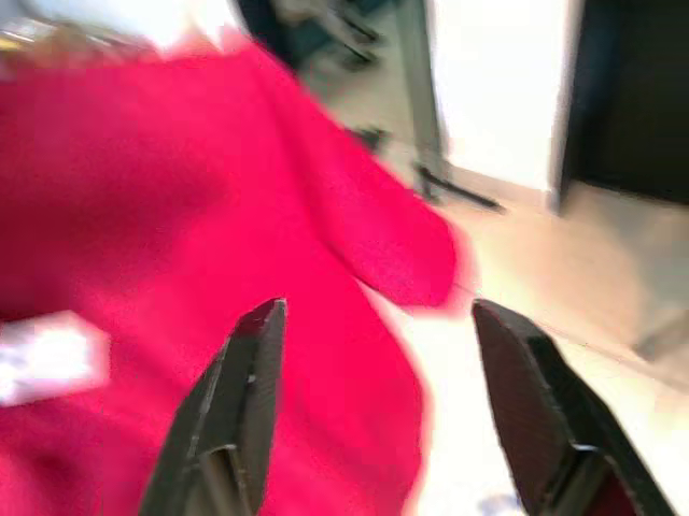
<question>Determine whether the point at 627,468 is positioned farther from the camera than the point at 245,335.
Options: No | Yes</question>
<answer>No</answer>
<question>What is the distance between the point at 627,468 and the point at 587,445, measured point to point?</question>
<answer>6 mm</answer>
<question>Looking at this photo, what's the depth of the point at 665,296?
Options: 828 mm | 551 mm</question>
<answer>828 mm</answer>
<question>Which is the closer of the two, the point at 537,141 or the point at 587,445?
Options: the point at 587,445 | the point at 537,141</question>
<answer>the point at 587,445</answer>
<question>What distance separates the point at 448,17 from the camera?
Options: 933 mm | 326 mm | 193 mm | 552 mm</question>
<answer>933 mm</answer>
